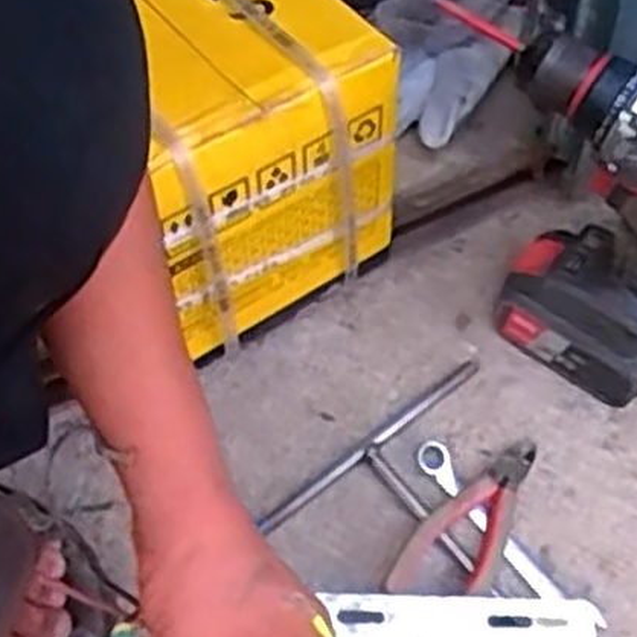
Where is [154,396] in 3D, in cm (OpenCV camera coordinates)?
(-7.4, 3.5, 46.5)

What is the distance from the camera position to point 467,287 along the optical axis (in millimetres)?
774

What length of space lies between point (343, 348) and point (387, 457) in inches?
3.32

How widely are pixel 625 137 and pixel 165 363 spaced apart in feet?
0.893

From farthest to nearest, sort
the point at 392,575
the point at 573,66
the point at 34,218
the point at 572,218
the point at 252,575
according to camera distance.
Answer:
1. the point at 572,218
2. the point at 392,575
3. the point at 573,66
4. the point at 252,575
5. the point at 34,218

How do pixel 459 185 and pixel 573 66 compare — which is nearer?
pixel 573 66

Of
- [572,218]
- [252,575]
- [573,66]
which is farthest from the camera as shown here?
[572,218]

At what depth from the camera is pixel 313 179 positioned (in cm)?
62.9

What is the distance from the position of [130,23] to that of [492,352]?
509 millimetres

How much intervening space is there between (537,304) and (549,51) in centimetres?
18.8

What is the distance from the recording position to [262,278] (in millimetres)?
669

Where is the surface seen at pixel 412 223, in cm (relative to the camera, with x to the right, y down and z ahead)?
(7.0, -7.2, 77.9)

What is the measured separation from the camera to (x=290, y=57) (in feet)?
1.970

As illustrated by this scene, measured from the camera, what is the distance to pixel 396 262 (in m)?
0.763

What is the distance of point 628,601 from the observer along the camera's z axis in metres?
0.671

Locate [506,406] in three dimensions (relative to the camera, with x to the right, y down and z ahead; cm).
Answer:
(12.9, 5.9, 72.3)

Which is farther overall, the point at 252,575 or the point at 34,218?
the point at 252,575

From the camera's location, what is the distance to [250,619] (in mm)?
459

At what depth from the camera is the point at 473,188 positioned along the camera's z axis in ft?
2.627

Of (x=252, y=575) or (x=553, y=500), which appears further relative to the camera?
(x=553, y=500)

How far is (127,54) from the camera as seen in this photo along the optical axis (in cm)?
27.0

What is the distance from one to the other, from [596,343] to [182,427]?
0.329 meters

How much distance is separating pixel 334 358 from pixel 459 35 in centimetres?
29.9
